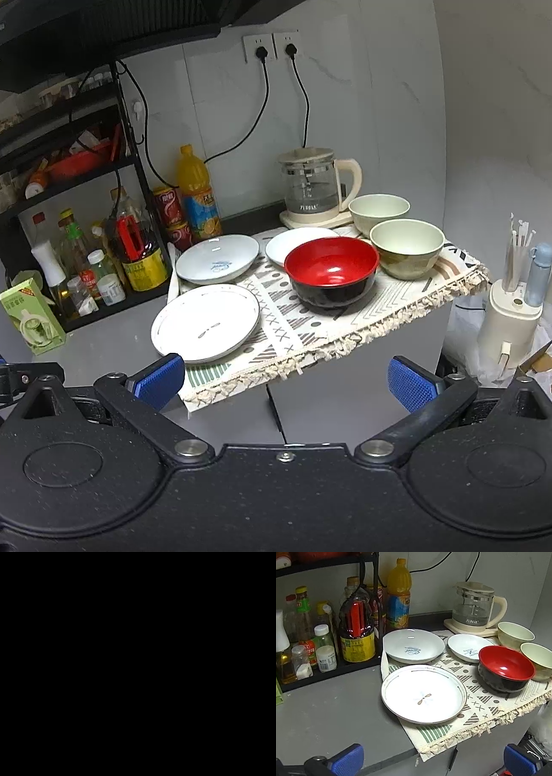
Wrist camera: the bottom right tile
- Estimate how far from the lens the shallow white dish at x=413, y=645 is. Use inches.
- about 28.6 inches
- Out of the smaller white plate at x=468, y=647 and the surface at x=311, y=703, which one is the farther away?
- the smaller white plate at x=468, y=647
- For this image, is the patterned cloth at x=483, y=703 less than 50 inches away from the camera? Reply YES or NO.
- YES
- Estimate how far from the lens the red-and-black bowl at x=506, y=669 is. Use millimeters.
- about 608 millimeters
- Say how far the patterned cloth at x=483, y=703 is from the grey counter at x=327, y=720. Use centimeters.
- about 38.0 centimeters
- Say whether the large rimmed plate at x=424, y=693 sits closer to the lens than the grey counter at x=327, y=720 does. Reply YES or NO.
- NO
